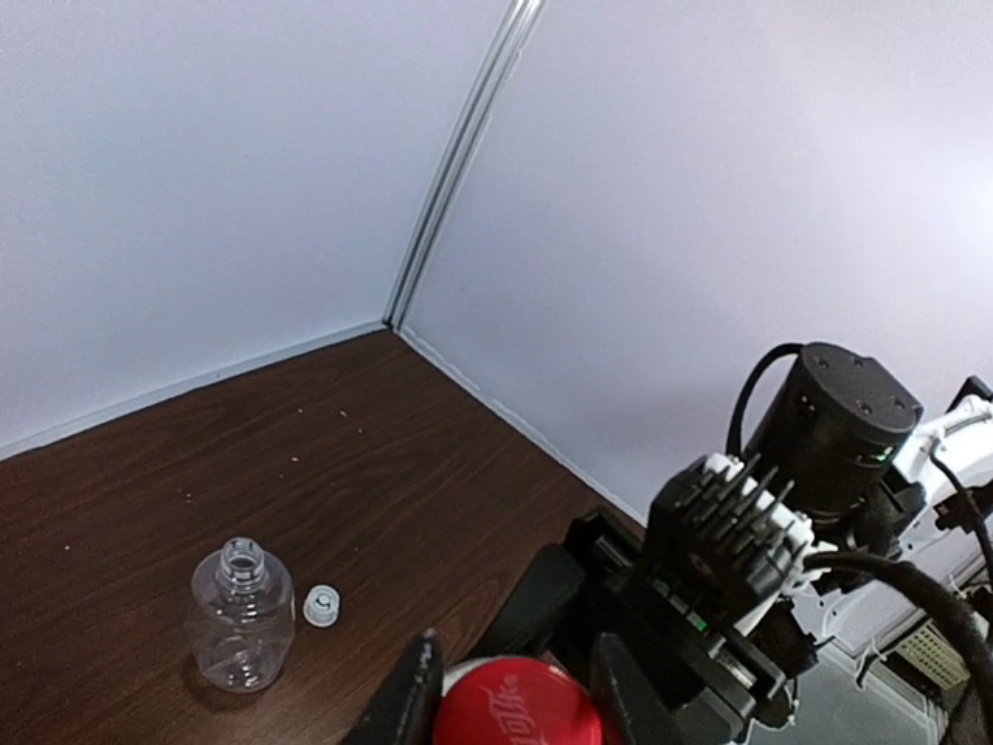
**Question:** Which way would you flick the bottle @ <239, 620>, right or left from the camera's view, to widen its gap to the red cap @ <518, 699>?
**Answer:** left

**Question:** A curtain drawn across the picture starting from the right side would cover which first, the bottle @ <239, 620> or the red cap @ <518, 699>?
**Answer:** the red cap

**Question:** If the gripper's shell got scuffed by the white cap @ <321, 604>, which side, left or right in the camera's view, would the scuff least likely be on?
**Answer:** right

